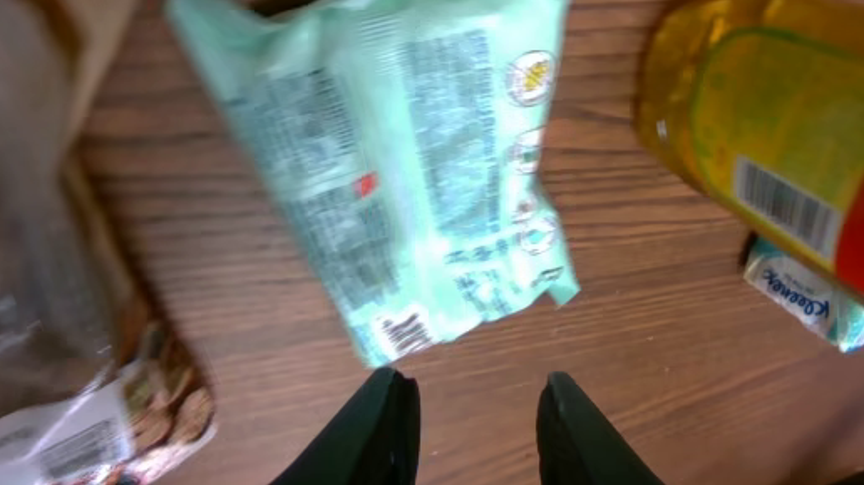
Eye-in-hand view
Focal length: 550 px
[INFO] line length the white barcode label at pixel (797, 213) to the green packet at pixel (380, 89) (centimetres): 10.3
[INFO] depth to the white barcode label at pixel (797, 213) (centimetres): 13.1
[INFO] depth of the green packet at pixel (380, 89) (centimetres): 11.6
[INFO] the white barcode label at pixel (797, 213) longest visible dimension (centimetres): 3.0
